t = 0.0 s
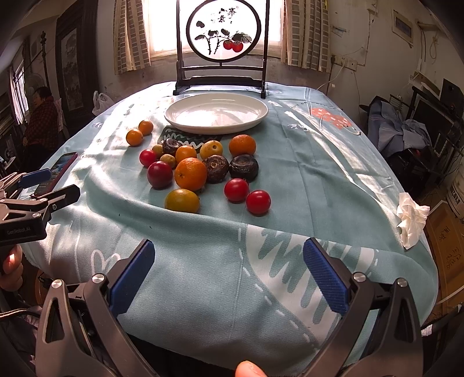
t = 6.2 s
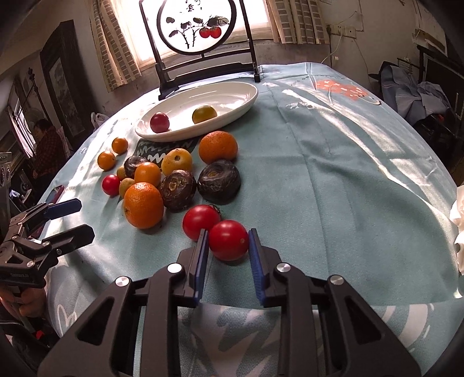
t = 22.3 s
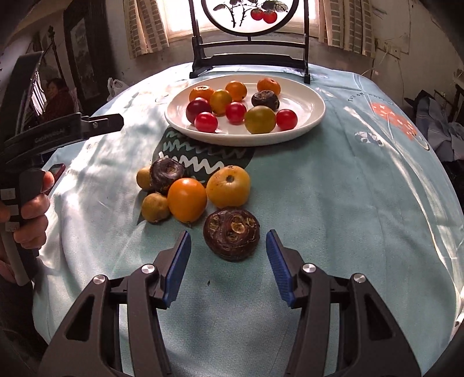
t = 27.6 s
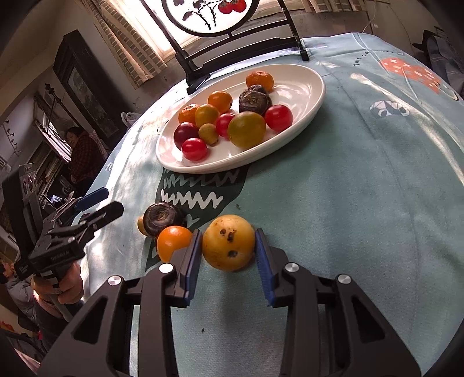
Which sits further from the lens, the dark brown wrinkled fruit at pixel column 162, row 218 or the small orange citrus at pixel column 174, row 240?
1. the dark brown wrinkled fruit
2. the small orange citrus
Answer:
1. the dark brown wrinkled fruit
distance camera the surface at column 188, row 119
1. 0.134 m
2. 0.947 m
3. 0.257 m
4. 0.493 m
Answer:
3. 0.257 m
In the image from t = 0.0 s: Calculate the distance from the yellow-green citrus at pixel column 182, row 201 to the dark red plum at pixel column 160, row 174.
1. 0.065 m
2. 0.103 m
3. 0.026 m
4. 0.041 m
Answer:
1. 0.065 m
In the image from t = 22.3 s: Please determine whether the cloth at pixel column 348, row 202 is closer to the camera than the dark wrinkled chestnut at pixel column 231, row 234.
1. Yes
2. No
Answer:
2. No
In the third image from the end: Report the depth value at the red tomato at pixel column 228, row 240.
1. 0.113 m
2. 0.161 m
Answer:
1. 0.113 m
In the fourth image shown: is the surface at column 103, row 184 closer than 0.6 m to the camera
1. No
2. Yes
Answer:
2. Yes
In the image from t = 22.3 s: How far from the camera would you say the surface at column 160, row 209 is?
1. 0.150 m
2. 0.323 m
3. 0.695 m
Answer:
1. 0.150 m
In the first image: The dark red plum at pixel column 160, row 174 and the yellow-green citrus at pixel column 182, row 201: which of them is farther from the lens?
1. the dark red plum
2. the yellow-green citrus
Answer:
1. the dark red plum
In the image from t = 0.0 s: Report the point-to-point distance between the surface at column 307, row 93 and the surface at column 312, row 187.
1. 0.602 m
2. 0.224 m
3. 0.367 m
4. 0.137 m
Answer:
1. 0.602 m
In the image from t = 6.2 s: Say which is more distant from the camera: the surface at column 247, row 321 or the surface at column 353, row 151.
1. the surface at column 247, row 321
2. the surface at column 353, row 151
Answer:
2. the surface at column 353, row 151
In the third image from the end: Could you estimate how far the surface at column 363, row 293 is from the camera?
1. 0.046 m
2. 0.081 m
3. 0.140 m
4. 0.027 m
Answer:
2. 0.081 m
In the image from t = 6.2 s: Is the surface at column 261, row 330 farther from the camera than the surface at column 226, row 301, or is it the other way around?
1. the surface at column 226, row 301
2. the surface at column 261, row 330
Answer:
1. the surface at column 226, row 301
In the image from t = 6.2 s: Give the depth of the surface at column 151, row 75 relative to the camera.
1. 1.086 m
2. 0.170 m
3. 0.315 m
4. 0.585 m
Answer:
1. 1.086 m
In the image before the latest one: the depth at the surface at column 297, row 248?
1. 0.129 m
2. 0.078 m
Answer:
1. 0.129 m
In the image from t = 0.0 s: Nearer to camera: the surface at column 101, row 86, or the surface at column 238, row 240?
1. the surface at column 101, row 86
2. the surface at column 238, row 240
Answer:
2. the surface at column 238, row 240
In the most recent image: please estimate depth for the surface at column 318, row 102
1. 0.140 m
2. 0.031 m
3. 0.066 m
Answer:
1. 0.140 m
